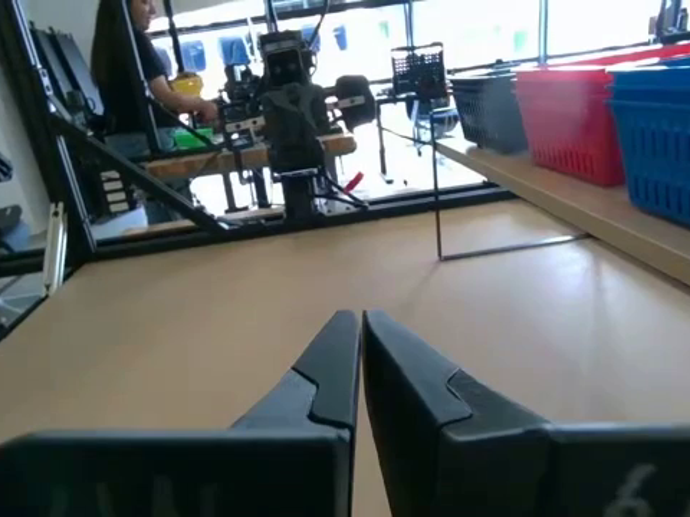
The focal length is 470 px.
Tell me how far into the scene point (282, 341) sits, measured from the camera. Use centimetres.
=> Maybe 44.7 centimetres.
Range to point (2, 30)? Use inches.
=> Roughly 24.5 inches from the viewpoint.
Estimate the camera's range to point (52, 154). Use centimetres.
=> Its depth is about 68.4 centimetres.
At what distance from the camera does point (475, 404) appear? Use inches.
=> Estimated at 2.6 inches.
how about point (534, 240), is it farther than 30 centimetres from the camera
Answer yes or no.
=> Yes
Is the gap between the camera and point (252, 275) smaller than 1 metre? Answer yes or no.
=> Yes
